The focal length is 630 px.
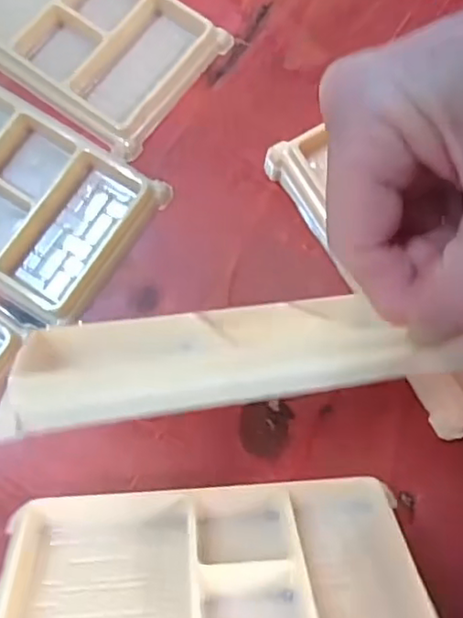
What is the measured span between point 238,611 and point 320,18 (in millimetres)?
261

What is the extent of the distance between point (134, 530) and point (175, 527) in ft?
0.047

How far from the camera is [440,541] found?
0.246 metres

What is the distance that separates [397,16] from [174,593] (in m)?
0.279

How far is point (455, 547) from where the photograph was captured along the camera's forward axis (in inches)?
9.68

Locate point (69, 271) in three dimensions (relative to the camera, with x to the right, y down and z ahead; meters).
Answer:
(-0.070, -0.016, 0.272)

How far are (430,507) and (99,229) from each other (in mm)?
178

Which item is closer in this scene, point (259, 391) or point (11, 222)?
point (259, 391)

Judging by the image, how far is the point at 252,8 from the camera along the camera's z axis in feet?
0.981

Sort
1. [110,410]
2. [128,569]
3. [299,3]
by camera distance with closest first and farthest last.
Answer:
[110,410], [128,569], [299,3]

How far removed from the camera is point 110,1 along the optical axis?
30.6 cm

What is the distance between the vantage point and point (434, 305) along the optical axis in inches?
6.23

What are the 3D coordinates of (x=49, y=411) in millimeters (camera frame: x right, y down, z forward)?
(-43, 24, 151)

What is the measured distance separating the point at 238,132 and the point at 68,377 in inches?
6.73

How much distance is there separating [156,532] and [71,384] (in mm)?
93

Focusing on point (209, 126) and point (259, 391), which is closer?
point (259, 391)

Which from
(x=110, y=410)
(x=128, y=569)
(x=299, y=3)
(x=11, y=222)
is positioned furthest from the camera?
(x=299, y=3)

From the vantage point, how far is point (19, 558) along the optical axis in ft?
0.698

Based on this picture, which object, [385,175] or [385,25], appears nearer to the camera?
[385,175]

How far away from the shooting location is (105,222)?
0.278 m

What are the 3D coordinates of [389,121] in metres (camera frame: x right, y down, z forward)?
(0.037, -0.044, 0.146)

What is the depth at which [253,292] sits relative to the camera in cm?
27.2

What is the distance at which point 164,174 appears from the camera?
0.280 m
